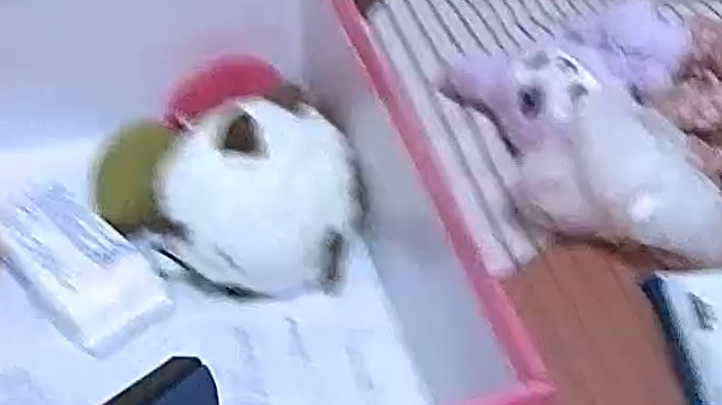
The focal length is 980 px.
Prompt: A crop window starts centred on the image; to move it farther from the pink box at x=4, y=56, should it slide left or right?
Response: right

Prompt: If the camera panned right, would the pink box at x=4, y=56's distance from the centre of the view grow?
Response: yes

